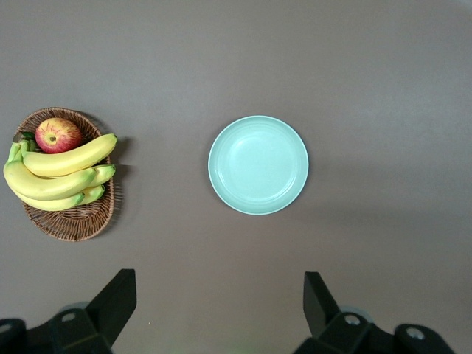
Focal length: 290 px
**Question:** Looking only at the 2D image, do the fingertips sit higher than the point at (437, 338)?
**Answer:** yes

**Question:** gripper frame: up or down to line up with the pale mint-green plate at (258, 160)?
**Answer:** up

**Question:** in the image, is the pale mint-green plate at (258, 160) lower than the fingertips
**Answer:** no

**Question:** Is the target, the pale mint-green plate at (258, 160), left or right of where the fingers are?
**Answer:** right

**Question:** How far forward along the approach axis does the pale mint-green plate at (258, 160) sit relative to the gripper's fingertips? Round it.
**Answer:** about 43 cm

